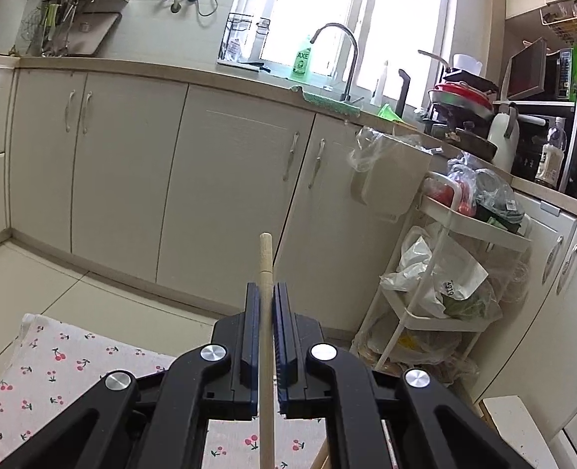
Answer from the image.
The camera's distance to the white trolley at (469, 227) comes out to 25.5 inches.
Weighing the spot at pixel (486, 12) against the spot at pixel (460, 218) for camera distance, the nearer is the spot at pixel (460, 218).
The spot at pixel (281, 358) lies at roughly 3.3 inches from the camera.
Of the spot at pixel (184, 109) and the spot at pixel (135, 260), the one with the larger depth is the spot at pixel (135, 260).
The distance of the white trolley at (469, 227) from the spot at pixel (135, 260) is about 40.3 inches.
Along the camera's viewing axis, the spot at pixel (348, 412) is 2.4 inches out.
